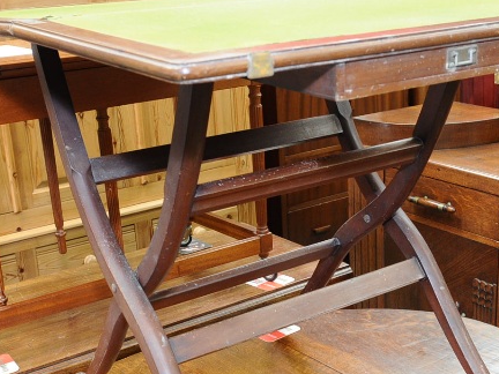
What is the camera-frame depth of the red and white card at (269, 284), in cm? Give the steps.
Opposite edges: (246, 282), (295, 279)
Real span across the view ≈ 12.7 cm
Apparent span = √((295 - 246)² + (282 - 279)²) = 49 px
Focal length ≈ 840 px
Depth = focal length · real span / apparent span = 840 · 12.7 / 49 = 217.7 cm
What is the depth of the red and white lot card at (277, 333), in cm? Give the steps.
Opposite edges: (262, 340), (300, 327)
Real span across the view ≈ 8.9 cm
Apparent span = √((300 - 262)² + (340 - 327)²) = 40 px
Depth = focal length · real span / apparent span = 840 · 8.9 / 40 = 186.9 cm
